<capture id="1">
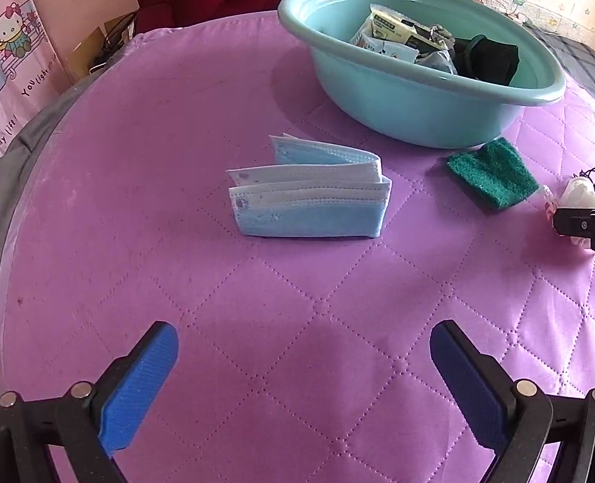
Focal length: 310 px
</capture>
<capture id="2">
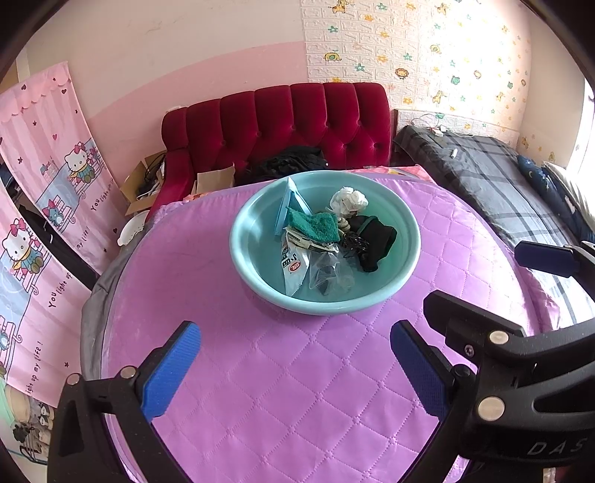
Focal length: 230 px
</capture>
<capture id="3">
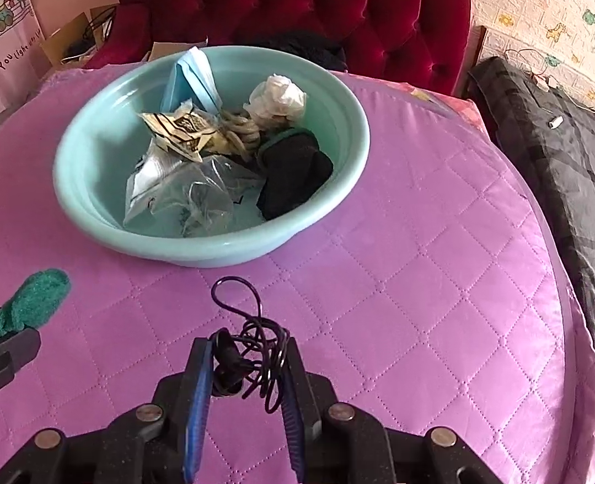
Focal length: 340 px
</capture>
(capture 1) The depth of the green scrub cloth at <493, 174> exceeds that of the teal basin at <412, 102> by 3cm.
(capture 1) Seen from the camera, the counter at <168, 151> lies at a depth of 25cm.
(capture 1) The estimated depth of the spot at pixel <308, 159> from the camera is 19cm.
